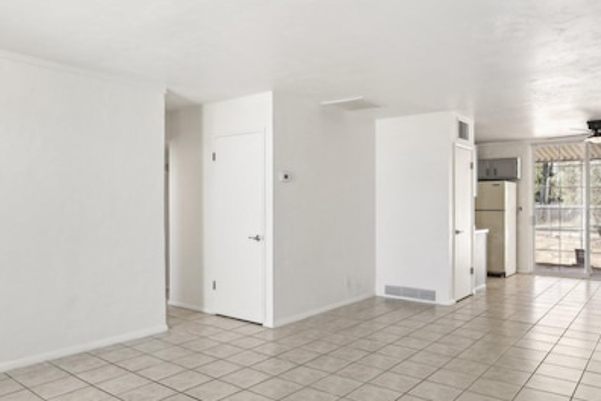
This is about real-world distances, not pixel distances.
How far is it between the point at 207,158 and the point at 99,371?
2.73m

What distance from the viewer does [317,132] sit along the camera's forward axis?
5.76m

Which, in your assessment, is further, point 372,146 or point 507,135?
point 507,135

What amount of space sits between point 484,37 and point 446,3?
0.70 m

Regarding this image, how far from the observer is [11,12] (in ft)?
9.84

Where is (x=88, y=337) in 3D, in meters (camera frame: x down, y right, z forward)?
(1.24, -1.90, 4.38)

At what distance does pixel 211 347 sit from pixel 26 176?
216cm

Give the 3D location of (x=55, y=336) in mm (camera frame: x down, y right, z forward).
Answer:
(1157, -2083, 4148)

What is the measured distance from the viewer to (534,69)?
4017 millimetres

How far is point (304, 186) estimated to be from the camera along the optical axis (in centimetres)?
555

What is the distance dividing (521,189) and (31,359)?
8.14 meters

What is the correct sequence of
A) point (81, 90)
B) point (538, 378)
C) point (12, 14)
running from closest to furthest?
point (12, 14), point (538, 378), point (81, 90)

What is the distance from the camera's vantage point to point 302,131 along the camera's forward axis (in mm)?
5512

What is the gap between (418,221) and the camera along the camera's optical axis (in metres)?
6.40

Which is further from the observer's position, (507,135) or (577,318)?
(507,135)

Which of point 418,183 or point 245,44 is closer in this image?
point 245,44

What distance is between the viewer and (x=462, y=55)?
146 inches

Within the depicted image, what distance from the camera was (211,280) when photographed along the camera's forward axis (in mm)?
5746

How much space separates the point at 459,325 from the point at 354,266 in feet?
5.46

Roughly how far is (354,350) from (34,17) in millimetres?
3566

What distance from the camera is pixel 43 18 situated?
3.09 metres

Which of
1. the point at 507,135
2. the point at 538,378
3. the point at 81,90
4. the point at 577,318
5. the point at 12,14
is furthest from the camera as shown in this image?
the point at 507,135

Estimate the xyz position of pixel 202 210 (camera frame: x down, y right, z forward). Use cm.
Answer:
(12, -119, 587)
